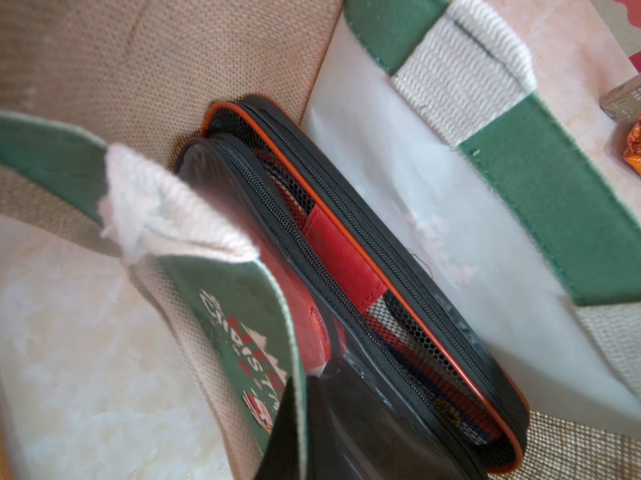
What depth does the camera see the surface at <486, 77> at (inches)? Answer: 3.9 in.
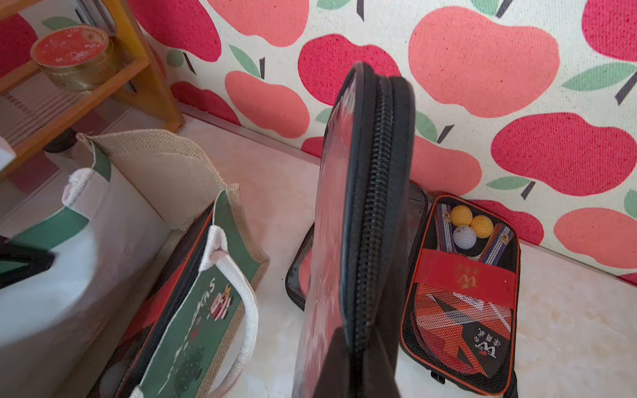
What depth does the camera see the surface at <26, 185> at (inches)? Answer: 22.1 in.
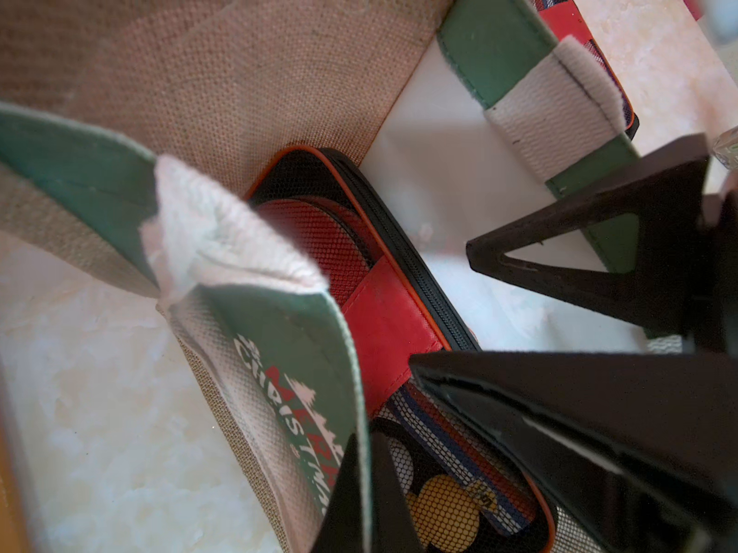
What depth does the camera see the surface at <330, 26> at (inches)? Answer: 4.5 in.
